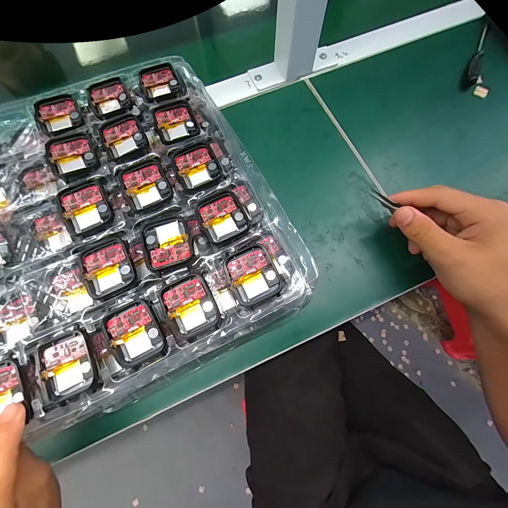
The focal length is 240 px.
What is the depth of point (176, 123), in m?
0.227
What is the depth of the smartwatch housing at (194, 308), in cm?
18.1
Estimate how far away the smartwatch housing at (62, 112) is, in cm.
23.3
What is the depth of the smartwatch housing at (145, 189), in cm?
20.9
